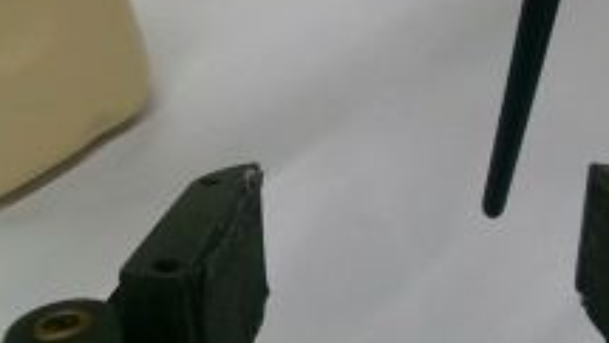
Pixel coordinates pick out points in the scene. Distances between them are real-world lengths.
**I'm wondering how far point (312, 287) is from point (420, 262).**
Roughly 3.4 cm.

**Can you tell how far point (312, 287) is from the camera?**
Roughly 18.2 cm.

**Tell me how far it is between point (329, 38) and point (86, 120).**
Roughly 10.0 cm.

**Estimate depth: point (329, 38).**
Roughly 25.4 cm.

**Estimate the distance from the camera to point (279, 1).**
Roughly 27.1 cm.

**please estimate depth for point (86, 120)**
Roughly 20.8 cm.

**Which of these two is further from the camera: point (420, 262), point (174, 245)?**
Point (420, 262).

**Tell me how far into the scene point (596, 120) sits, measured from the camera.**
Roughly 21.7 cm.

